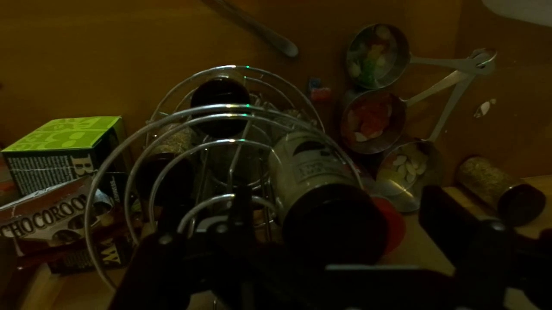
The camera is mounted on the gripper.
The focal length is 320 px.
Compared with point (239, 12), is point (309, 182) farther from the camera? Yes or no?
no
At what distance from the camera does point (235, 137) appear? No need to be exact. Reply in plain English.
It's 24 cm away.
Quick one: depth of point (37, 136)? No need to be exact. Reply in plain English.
I'd say 28 cm.
